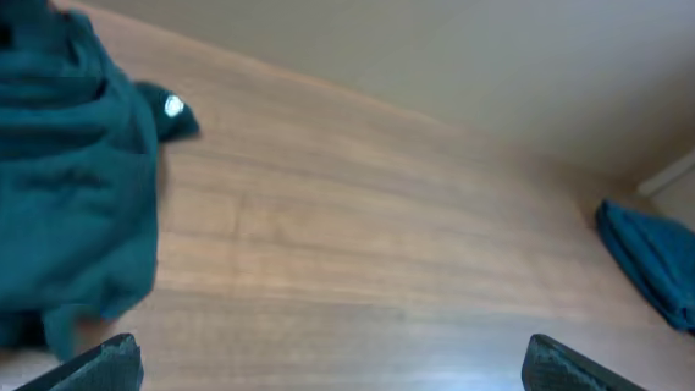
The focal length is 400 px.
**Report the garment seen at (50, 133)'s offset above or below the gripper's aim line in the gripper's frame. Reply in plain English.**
The up/down offset of the garment seen at (50, 133) from the tool axis, in the gripper frame, is 0.010 m up.

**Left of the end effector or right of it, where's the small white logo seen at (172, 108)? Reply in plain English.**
Relative to my fingers, the small white logo seen at (172, 108) is on my left.

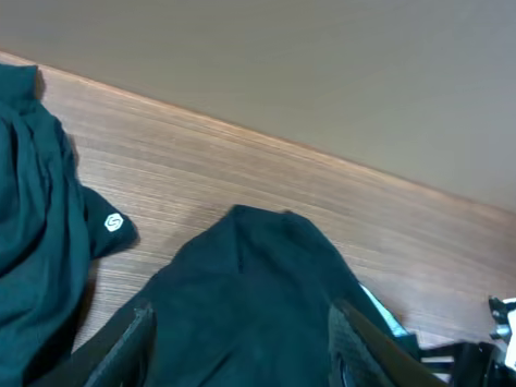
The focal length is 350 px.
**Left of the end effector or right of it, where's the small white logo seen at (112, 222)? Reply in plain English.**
Relative to my fingers, the small white logo seen at (112, 222) is on my left.

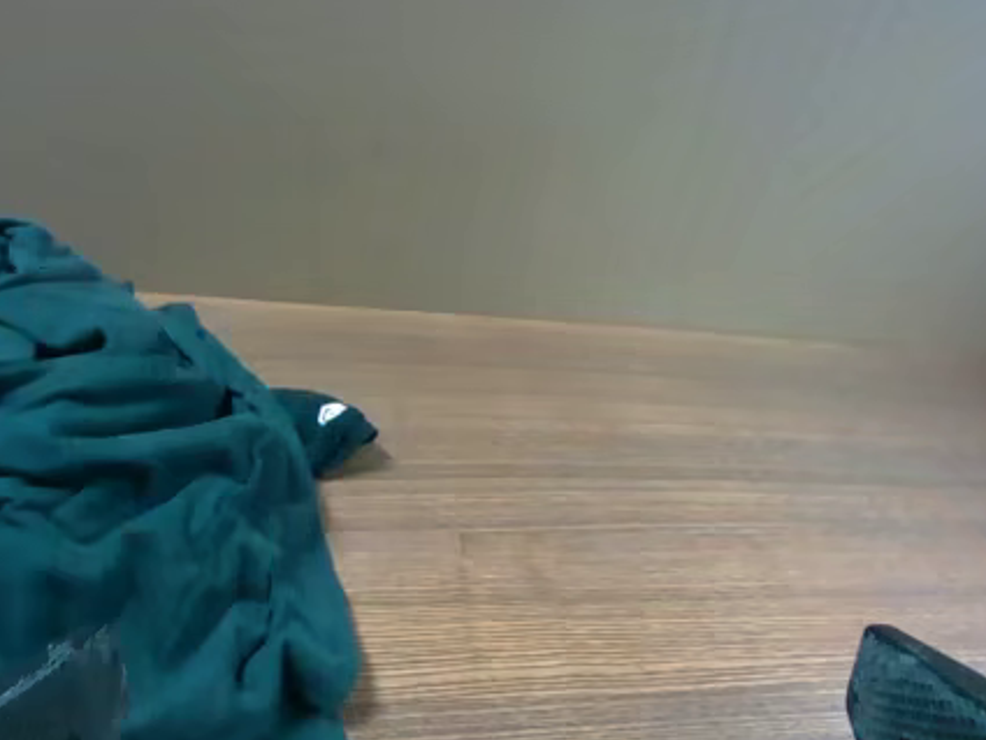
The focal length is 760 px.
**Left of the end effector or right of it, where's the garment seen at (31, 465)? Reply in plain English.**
Relative to my fingers, the garment seen at (31, 465) is on my left.

